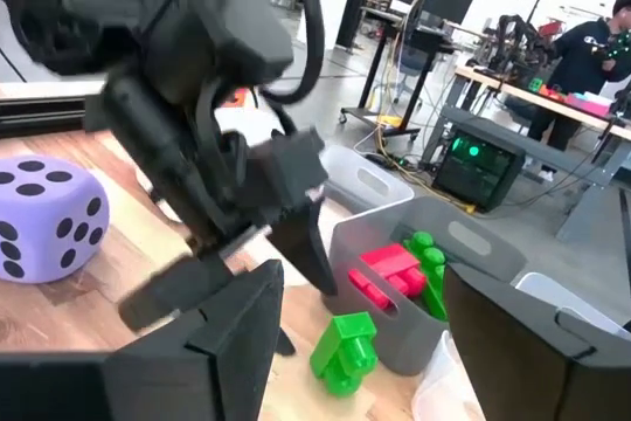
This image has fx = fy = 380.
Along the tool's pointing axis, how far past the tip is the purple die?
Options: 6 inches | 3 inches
6 inches
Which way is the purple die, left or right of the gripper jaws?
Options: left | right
left
